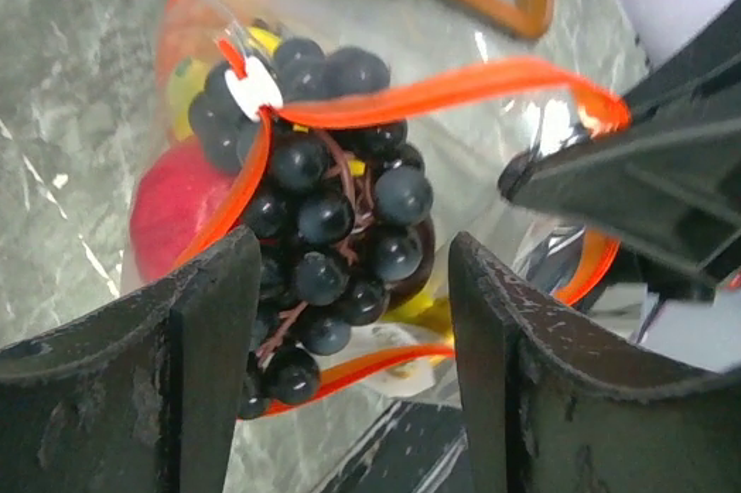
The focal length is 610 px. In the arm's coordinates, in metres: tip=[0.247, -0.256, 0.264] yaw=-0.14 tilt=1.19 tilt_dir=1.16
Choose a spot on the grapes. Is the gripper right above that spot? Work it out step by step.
Grapes: pixel (324, 205)
Spot straight below the gripper: (284, 248)
Gap right in the image ≈ 0.008 m
Gap up in the image ≈ 0.013 m
Image right, in the arm's axes = (cos(yaw), sin(yaw)) = (cos(-0.14), sin(-0.14)) = (0.990, -0.140)
Image up, in the arm's axes = (-sin(yaw), cos(yaw)) = (0.140, 0.990)
Move = gap right × image right + gap up × image up = 0.008 × (0.990, -0.140) + 0.013 × (0.140, 0.990) = (0.010, 0.012) m
Target = tip + move = (0.247, -0.256) + (0.010, 0.012) = (0.257, -0.244) m
Distance to move = √(0.010² + 0.012²) = 0.016 m
Lined up (within 0.02 m)? 0.016 < 0.02, so yes
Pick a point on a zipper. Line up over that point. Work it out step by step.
Zipper: pixel (444, 92)
Spot straight below the gripper: (284, 248)
Gap right in the image ≈ 0.028 m
Gap up in the image ≈ 0.042 m
Image right, in the arm's axes = (cos(yaw), sin(yaw)) = (cos(-0.14), sin(-0.14)) = (0.990, -0.140)
Image up, in the arm's axes = (-sin(yaw), cos(yaw)) = (0.140, 0.990)
Move = gap right × image right + gap up × image up = 0.028 × (0.990, -0.140) + 0.042 × (0.140, 0.990) = (0.034, 0.038) m
Target = tip + move = (0.247, -0.256) + (0.034, 0.038) = (0.281, -0.218) m
Distance to move = √(0.034² + 0.038²) = 0.051 m
Already lined up (within 0.02 m)? 0.051 ≥ 0.02, so no
